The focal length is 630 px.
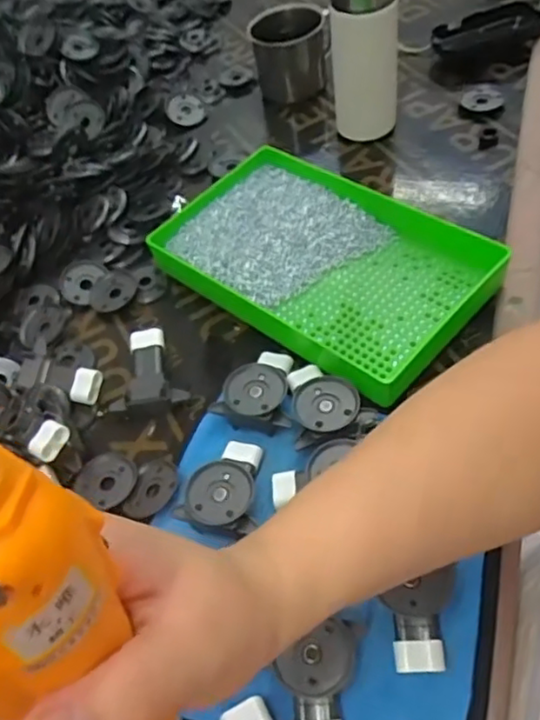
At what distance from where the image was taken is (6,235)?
559mm

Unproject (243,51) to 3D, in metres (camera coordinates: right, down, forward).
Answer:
(-0.031, -0.354, 0.751)

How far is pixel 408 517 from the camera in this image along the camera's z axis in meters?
0.246

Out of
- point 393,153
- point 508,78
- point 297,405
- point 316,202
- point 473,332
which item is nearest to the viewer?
point 297,405

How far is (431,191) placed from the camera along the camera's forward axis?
0.559 meters

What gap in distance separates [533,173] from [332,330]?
240mm

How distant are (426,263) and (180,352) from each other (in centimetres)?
20.2

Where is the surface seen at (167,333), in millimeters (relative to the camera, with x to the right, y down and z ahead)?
(-82, -21, 505)

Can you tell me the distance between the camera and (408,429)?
0.261 metres

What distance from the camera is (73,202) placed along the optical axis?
1.877 ft

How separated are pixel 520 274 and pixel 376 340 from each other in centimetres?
12.3

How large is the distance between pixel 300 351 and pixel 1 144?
15.69 inches

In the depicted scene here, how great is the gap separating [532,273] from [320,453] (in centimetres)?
22.3

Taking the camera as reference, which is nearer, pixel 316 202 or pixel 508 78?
pixel 316 202

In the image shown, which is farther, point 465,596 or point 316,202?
point 316,202

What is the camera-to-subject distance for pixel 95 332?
0.518 metres

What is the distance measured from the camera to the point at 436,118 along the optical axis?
63.5cm

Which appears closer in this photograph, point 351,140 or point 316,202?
point 316,202

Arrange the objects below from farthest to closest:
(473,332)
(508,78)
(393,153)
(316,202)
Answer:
(508,78)
(393,153)
(316,202)
(473,332)

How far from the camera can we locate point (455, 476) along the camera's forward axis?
0.251 meters

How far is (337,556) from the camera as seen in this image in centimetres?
23.6

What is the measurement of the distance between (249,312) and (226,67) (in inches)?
15.93

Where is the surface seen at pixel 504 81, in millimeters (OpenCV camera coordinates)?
(240, -284, 671)
